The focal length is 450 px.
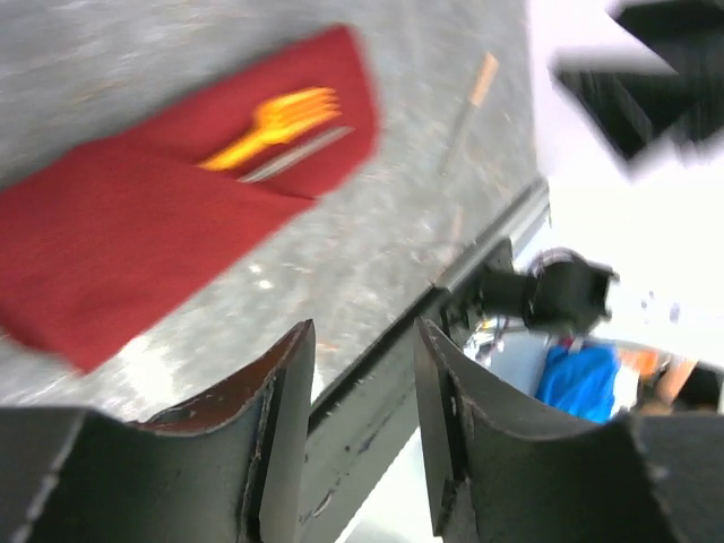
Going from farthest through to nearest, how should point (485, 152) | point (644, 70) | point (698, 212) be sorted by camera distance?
point (698, 212)
point (485, 152)
point (644, 70)

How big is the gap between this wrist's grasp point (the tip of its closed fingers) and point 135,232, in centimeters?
12.8

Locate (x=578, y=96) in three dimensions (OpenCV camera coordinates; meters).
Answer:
(0.130, -0.109, 0.271)

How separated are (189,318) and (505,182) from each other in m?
0.498

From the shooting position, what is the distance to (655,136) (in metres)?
0.254

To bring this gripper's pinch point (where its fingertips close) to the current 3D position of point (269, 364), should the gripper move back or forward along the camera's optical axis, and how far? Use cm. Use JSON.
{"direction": "back", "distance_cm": 4.6}

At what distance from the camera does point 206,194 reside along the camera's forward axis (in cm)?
22.8

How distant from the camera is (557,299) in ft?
1.576

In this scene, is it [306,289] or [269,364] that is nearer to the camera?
[269,364]

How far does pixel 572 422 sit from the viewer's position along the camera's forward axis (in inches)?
2.68

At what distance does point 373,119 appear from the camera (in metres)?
0.325

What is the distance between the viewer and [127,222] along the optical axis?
20.3cm

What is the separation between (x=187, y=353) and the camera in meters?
0.264

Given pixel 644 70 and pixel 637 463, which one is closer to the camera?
pixel 637 463

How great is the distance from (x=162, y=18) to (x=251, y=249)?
13.9 cm

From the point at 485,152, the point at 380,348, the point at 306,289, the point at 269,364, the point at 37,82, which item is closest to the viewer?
the point at 269,364

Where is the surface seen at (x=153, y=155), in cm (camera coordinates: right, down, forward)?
(-10.2, -5.6, 20.8)

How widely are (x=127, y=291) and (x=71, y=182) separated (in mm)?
53

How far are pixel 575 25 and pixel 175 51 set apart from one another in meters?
0.597

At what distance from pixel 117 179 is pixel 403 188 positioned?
10.86 inches

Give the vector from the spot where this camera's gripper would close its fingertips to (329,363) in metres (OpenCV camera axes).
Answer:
(-0.030, 0.056, 0.218)

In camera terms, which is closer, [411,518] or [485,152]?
[411,518]

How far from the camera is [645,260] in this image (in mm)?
747

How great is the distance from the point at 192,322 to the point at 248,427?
214 millimetres

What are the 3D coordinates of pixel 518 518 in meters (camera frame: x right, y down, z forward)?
(0.019, 0.031, 0.056)

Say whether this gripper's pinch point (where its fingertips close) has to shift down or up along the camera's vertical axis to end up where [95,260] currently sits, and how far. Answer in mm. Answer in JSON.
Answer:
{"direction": "up", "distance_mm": 24}

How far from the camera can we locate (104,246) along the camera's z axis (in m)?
0.197
